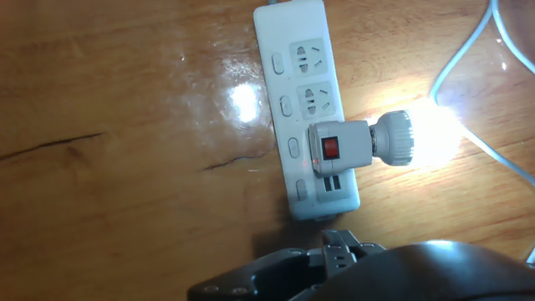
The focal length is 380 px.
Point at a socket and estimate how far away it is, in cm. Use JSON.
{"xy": [314, 93], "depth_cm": 36.9}
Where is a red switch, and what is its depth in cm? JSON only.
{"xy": [329, 142], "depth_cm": 30.8}
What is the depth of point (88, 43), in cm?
39.2
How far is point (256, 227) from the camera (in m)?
0.404
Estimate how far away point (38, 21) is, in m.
0.390
